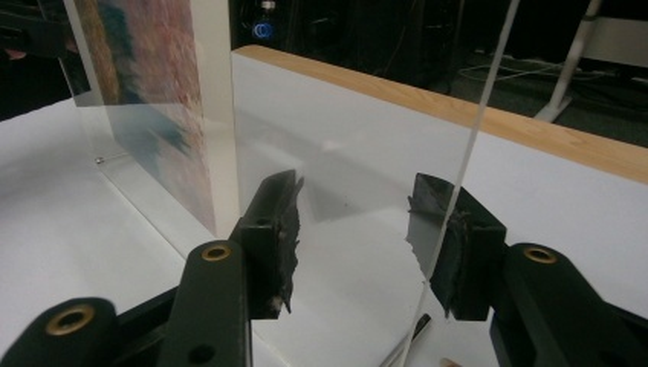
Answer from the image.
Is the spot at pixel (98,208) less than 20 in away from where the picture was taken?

Yes

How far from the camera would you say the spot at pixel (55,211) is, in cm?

29.2 cm from the camera.

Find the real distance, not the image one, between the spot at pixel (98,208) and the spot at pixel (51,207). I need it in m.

The distance is about 0.050 m.

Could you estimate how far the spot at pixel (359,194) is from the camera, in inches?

3.3 in, roughly.

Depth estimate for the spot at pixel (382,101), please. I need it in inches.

Around 2.8 in.

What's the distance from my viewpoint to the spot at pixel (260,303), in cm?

Close to 7.6 cm.

